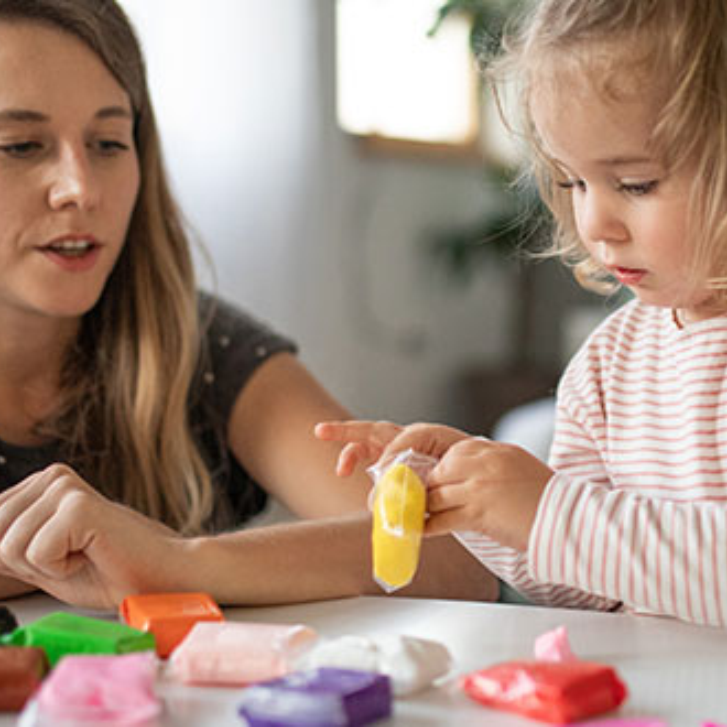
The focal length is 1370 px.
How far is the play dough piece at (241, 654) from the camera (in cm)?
79.5
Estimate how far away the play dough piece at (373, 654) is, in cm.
77.9
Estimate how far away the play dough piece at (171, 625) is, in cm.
89.0
